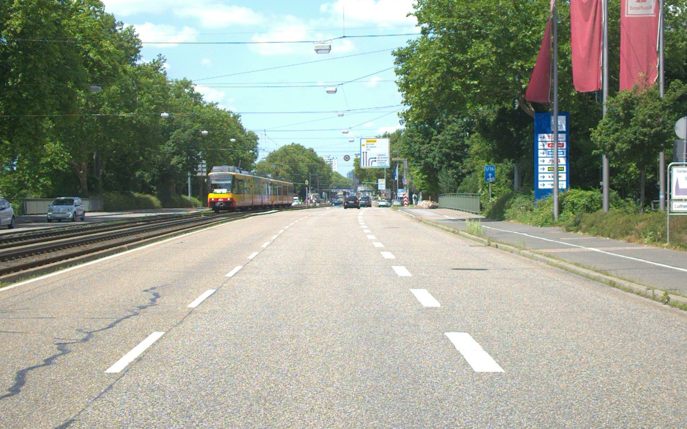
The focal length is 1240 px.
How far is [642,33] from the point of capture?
144 feet

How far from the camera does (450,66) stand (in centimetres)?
5451

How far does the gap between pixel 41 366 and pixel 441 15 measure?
46.6 metres

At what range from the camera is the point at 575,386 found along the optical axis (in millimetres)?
9701

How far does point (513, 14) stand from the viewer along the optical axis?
53.8m

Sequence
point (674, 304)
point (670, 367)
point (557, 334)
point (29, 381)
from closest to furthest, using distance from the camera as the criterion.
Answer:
point (29, 381) → point (670, 367) → point (557, 334) → point (674, 304)

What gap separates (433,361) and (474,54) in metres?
45.3

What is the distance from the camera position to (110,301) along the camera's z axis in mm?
16750

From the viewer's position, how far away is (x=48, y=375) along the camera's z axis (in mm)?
10110

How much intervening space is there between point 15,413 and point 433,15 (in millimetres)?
50157

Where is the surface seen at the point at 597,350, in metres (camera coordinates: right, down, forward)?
(2.40, 1.28, 11.76)

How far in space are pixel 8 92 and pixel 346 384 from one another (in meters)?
72.0

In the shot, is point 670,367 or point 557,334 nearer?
point 670,367

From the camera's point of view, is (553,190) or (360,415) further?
(553,190)

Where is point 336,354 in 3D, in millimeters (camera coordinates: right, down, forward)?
(-60, 1296, 11572)

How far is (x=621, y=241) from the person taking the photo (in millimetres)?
31667

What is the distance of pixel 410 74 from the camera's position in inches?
2277

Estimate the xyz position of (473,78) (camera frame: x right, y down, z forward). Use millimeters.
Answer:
(5843, -6069, 55732)

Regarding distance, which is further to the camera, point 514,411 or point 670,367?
point 670,367

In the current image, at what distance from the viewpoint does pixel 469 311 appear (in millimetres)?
15509

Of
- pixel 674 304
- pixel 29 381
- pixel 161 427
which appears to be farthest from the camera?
pixel 674 304

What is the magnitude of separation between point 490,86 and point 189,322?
140 feet

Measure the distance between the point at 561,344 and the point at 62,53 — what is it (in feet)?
196
